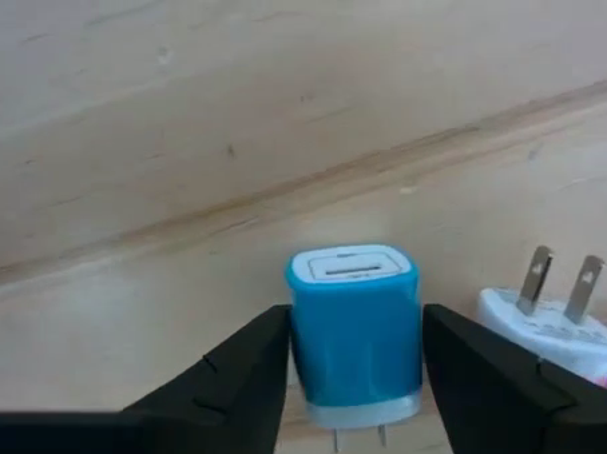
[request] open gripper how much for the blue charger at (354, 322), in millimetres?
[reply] 28 millimetres
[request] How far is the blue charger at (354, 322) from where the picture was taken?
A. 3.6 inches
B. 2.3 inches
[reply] A
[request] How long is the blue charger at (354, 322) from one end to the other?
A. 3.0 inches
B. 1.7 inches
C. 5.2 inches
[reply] B
